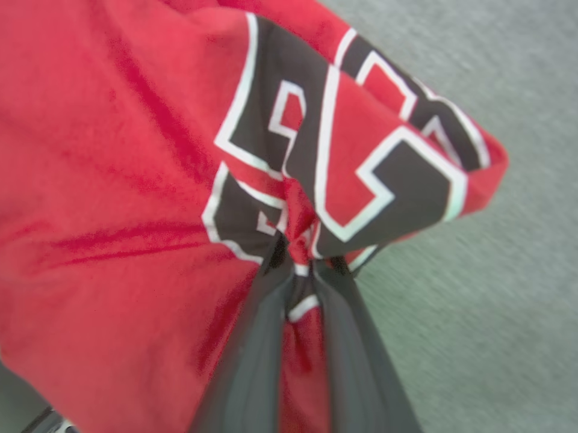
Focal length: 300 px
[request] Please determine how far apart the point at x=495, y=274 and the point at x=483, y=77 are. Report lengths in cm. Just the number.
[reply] 6.7
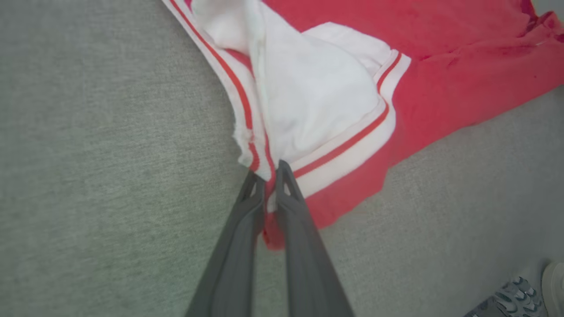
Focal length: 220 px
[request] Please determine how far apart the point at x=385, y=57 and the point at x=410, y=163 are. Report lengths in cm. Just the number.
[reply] 8.2
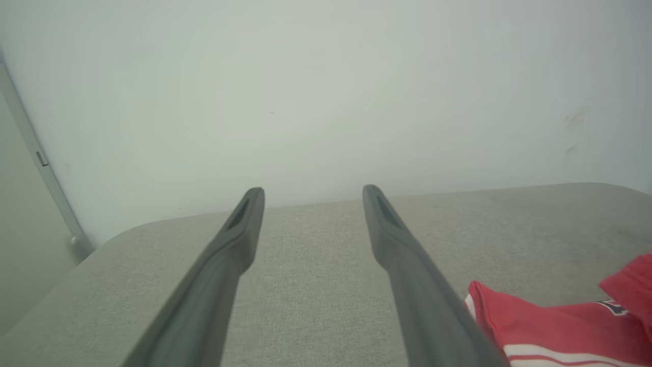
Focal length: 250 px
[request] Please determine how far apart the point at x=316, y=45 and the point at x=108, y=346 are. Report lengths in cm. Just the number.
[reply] 57.9
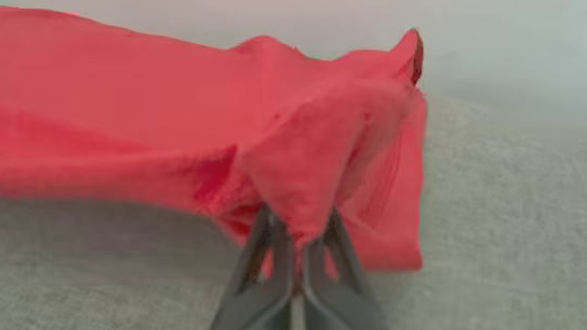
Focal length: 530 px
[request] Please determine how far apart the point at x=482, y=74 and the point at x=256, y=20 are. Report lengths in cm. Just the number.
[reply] 17.6
